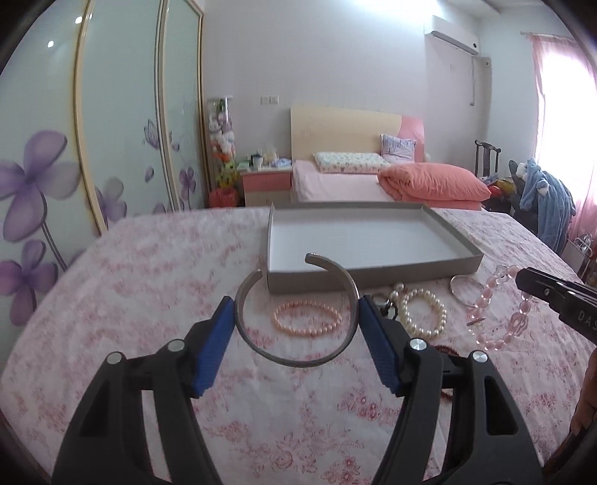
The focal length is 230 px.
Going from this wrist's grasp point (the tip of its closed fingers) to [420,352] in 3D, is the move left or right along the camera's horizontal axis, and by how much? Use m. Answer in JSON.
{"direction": "right", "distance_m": 0.043}

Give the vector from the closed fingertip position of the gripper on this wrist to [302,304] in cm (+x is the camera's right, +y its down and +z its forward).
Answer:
(0.6, 3.4, 12.4)

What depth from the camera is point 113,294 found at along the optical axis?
9.78 inches

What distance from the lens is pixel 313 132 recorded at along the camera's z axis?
6.764 ft

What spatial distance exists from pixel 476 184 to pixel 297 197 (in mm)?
1263

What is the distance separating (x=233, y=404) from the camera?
0.151 meters

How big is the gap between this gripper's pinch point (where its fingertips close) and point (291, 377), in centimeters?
9.5

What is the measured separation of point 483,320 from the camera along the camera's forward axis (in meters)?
0.207

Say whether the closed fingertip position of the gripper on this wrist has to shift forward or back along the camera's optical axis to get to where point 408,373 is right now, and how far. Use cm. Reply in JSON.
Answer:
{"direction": "back", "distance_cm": 7.0}

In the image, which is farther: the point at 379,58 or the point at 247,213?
the point at 379,58

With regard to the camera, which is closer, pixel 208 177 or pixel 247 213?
pixel 247 213

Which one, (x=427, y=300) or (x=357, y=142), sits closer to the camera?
(x=427, y=300)

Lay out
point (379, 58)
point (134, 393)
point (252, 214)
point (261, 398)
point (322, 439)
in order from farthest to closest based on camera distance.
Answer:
point (379, 58) → point (252, 214) → point (261, 398) → point (322, 439) → point (134, 393)

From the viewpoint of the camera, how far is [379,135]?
6.894 ft

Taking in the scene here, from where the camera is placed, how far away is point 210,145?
6.456 ft

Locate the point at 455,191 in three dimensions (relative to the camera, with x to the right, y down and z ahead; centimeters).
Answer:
(97.0, -31.9, 114.2)

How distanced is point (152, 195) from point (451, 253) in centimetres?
149.2

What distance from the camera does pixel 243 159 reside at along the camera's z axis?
2198mm

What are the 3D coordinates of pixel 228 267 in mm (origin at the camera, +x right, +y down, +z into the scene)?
(-98, 34, 313)

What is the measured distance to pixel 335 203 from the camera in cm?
43.5

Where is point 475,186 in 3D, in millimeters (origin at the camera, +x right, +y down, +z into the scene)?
(1167, -371, 1132)

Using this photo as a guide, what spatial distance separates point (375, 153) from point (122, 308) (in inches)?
93.68

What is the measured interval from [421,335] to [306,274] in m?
0.145

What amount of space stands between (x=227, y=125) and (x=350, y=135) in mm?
1208

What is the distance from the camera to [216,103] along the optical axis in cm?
176.1

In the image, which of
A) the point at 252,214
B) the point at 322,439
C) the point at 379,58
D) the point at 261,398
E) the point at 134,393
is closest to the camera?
the point at 134,393

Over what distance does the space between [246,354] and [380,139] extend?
2443 millimetres
